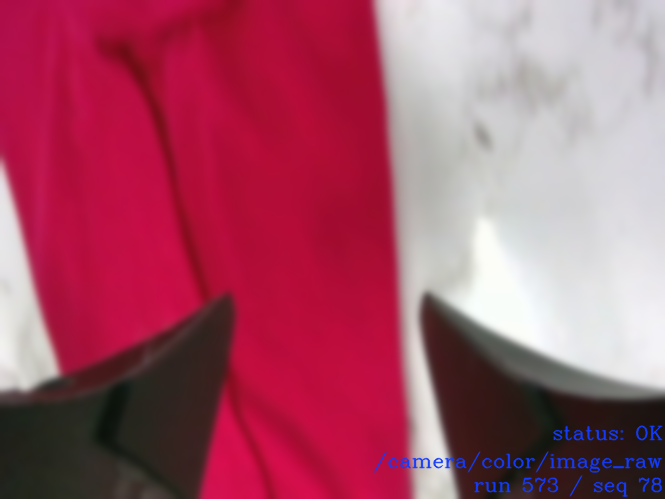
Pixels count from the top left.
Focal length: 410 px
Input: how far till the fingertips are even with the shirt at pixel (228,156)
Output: About 8.7 cm.
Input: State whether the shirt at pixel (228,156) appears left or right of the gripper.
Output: Left.
